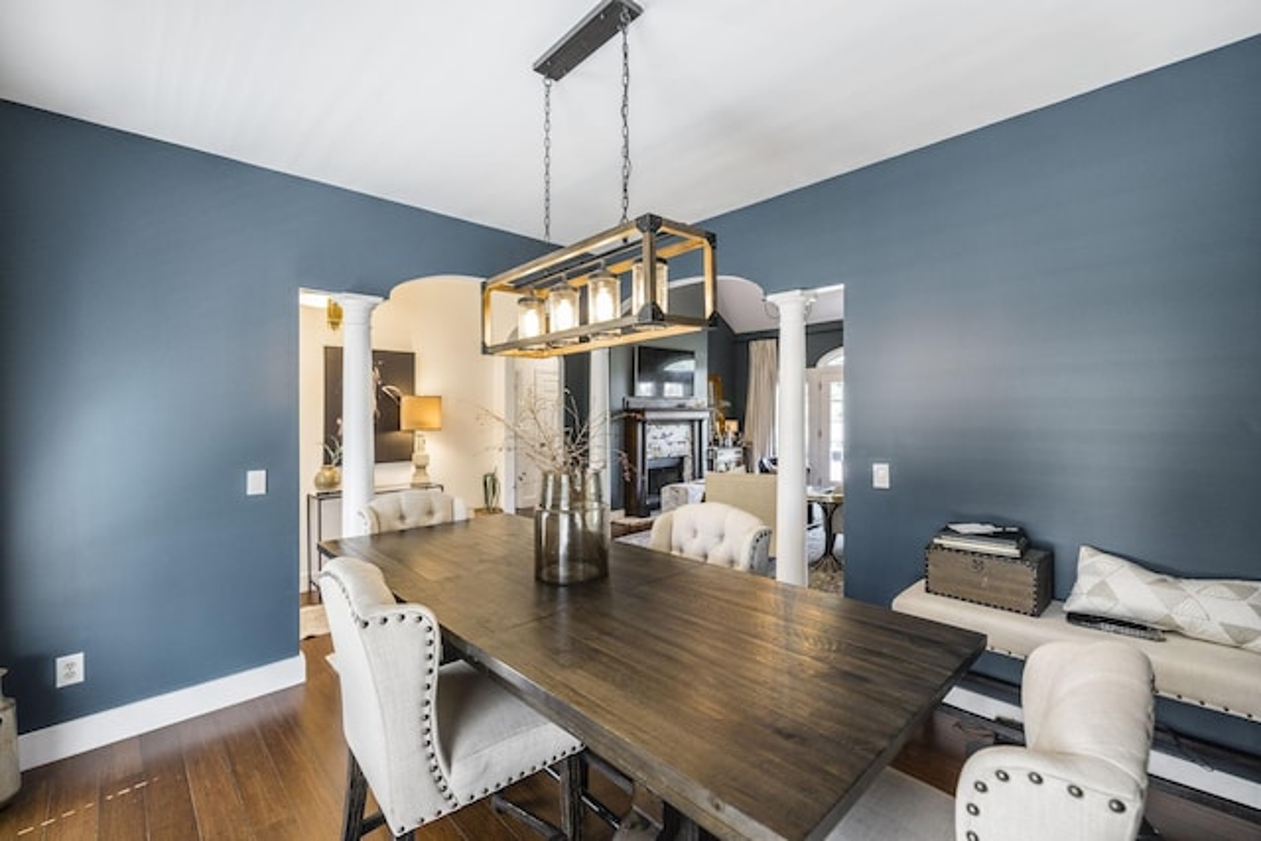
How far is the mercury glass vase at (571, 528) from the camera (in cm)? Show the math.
Edge pixels: (571, 470), (571, 585)
True size ≈ 38.5 cm
Size in pixels = 585 − 470 = 115 px
Focal length ≈ 570 px
Distance from the camera = focal length × true size / size in pixels = 570 × 38.5 / 115 = 190.8 cm
